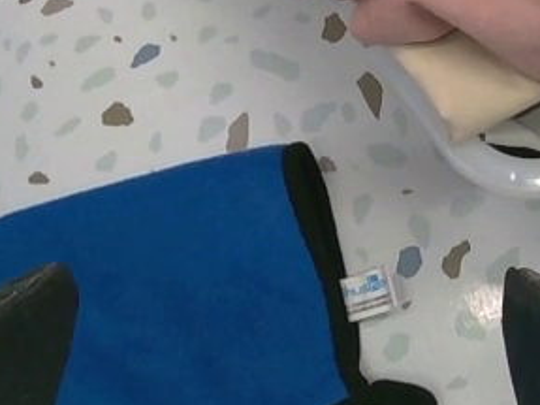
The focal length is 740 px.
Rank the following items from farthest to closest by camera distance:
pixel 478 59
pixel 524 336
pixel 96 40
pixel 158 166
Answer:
pixel 96 40
pixel 158 166
pixel 478 59
pixel 524 336

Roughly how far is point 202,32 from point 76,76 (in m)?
0.078

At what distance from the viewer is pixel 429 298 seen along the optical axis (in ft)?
1.135

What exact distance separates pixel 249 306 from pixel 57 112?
0.166m

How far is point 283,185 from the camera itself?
34.8 centimetres

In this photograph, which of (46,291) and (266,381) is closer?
(46,291)

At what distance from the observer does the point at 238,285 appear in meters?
0.363

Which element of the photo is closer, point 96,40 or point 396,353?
point 396,353

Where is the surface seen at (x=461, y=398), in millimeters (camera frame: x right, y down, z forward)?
(87, 88, 331)

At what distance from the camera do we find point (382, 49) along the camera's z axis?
0.259 m

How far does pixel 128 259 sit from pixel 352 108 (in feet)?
0.454

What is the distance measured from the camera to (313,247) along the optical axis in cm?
34.9

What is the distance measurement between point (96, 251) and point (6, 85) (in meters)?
0.129

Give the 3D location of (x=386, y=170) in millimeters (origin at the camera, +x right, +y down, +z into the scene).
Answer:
(59, -16, 368)

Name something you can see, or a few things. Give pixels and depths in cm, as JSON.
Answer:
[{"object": "blue cloth", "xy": [128, 291], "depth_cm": 37.8}]

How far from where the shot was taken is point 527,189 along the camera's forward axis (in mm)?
246

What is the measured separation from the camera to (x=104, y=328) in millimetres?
376

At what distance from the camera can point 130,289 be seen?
1.238 feet
